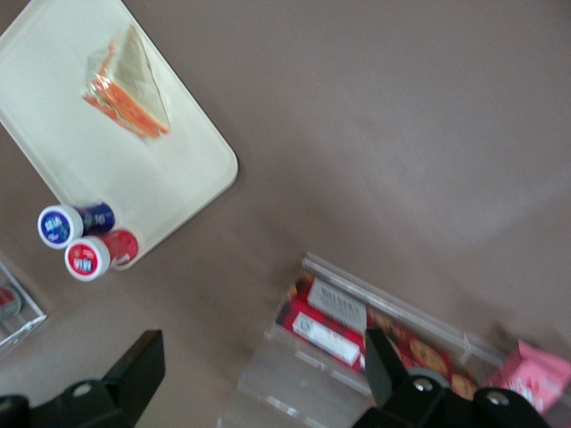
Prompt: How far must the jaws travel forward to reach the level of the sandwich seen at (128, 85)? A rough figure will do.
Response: I'd say 11 inches.

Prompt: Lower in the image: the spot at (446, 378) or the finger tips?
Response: The spot at (446, 378) is lower in the image.

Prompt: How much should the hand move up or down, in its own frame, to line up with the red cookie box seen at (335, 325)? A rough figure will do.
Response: The gripper should go 4 inches down.

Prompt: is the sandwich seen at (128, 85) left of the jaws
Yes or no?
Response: Yes

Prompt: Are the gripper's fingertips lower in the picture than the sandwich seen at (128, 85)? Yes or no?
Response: Yes.

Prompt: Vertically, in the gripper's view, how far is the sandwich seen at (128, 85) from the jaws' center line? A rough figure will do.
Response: Move 7 inches up.

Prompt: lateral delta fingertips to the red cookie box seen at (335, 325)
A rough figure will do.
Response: Best guess: 2 inches to the right.

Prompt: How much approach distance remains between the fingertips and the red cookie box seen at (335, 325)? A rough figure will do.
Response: Approximately 8 inches.

